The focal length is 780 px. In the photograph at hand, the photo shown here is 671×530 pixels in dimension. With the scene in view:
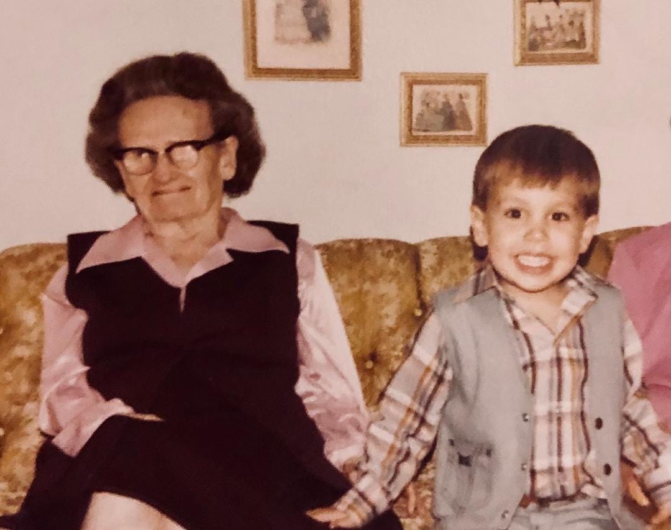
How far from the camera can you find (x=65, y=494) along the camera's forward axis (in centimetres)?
102

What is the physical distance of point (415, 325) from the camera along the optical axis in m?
1.31

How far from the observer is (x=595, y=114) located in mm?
1285

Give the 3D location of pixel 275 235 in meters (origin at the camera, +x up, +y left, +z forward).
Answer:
(0.05, 0.10, 1.26)

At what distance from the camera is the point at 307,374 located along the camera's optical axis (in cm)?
119

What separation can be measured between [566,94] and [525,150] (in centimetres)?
29

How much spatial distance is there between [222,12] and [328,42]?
0.18 m

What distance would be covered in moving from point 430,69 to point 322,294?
41cm

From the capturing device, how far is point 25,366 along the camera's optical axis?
1241 mm

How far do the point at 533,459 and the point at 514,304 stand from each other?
0.68 feet

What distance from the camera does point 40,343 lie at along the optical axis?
1.25 meters

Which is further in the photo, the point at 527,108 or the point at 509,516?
the point at 527,108

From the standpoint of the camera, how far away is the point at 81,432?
1.08m

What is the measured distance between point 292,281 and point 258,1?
454 millimetres

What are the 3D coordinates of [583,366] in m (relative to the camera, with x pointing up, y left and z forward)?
(-0.14, -0.34, 1.05)

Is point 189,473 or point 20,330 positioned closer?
point 189,473

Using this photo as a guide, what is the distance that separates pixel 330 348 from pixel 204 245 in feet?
0.83

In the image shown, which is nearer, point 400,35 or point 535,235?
point 535,235

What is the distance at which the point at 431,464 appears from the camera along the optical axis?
126cm

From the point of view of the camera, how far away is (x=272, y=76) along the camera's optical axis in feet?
4.21

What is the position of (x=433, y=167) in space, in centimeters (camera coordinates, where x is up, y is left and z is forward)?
(16, -16, 131)
